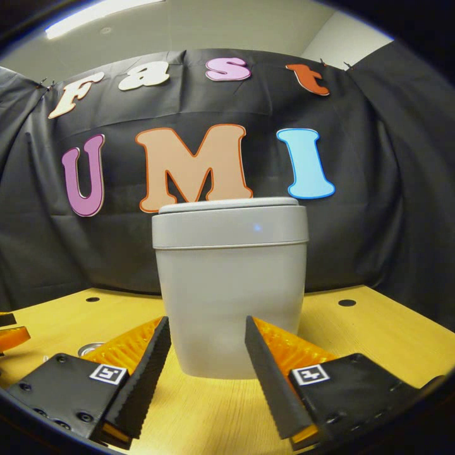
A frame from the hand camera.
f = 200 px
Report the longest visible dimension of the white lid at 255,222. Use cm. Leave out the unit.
18.4
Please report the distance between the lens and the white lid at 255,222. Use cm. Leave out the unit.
21.3
